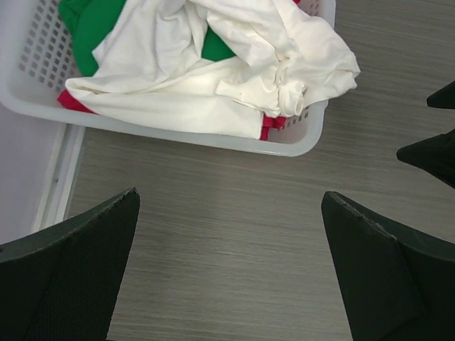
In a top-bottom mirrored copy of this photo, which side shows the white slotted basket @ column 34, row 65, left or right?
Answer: Left.
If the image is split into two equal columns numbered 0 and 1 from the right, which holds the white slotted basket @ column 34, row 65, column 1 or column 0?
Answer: Column 1.
